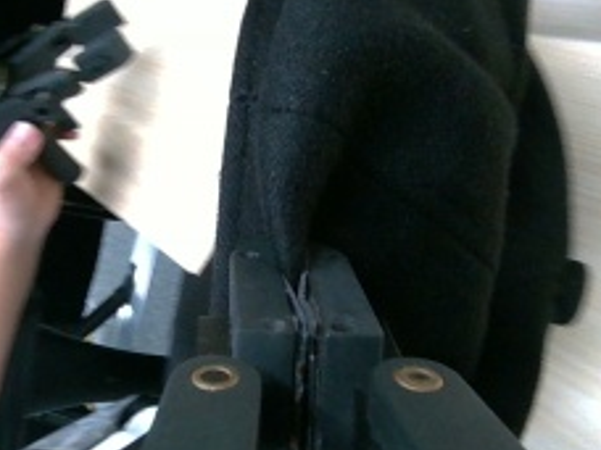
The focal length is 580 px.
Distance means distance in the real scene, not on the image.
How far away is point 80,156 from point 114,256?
2.760ft

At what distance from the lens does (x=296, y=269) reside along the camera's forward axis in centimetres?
9.9

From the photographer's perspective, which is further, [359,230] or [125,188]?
[125,188]

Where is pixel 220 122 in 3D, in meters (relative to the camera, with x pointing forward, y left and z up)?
(0.408, 0.058, 0.073)

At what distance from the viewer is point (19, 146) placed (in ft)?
1.251

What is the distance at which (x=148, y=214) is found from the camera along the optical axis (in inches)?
18.45

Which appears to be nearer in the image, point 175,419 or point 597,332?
point 175,419

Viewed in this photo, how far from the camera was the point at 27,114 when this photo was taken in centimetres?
37.5

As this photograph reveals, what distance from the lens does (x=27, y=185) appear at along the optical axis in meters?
0.408

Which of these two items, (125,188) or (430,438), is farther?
(125,188)

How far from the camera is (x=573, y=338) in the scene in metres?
0.242

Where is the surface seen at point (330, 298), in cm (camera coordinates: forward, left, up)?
(8.8, -0.4, -1.1)

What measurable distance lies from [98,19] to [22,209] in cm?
15.1

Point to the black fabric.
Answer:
[394, 132]

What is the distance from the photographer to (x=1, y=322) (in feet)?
1.450

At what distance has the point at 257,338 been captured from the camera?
0.263 feet

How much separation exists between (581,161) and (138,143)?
351mm

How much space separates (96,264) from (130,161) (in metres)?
0.986
